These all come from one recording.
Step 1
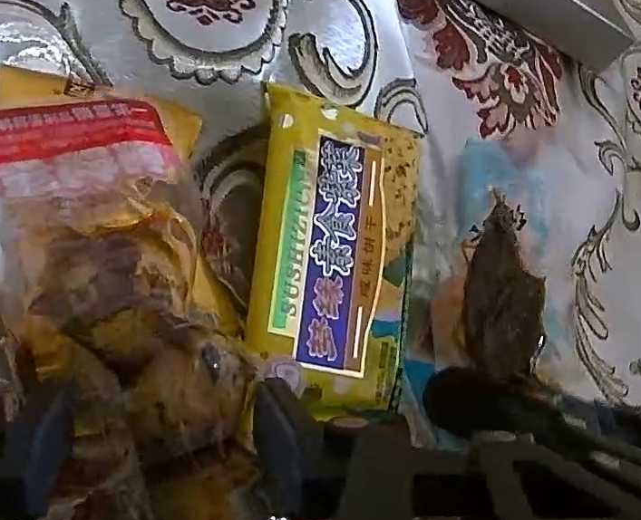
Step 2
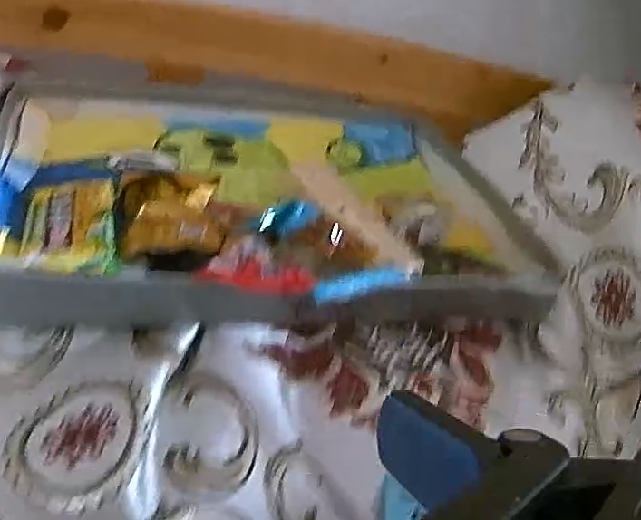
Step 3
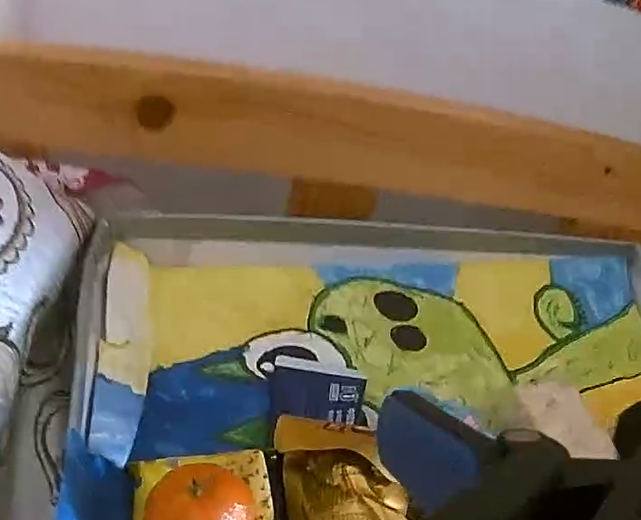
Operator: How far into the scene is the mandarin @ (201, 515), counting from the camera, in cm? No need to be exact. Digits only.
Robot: 21
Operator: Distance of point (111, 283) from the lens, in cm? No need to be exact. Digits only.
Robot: 32
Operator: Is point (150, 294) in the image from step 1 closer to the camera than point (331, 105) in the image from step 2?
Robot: Yep
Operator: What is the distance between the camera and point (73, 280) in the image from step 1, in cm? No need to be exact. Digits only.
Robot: 15
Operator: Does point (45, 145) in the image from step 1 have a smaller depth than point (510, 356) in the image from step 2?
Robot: Yep
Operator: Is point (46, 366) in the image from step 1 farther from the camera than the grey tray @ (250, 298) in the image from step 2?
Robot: Nope
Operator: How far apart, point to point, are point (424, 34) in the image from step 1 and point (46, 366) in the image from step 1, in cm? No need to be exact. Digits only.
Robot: 23
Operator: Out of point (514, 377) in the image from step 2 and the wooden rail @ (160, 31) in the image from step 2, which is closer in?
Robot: point (514, 377) in the image from step 2
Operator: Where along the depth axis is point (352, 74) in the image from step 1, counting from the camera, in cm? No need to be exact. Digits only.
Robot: 25
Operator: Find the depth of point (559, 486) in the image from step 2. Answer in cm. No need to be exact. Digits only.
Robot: 9
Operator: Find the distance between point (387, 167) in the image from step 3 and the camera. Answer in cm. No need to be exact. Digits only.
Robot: 38
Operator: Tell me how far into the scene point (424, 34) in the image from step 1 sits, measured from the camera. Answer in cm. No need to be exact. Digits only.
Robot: 30
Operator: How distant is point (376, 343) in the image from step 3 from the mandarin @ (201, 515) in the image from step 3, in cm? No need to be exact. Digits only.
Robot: 16
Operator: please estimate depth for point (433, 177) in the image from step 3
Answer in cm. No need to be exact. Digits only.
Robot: 39
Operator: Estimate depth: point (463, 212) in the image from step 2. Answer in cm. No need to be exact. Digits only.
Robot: 52
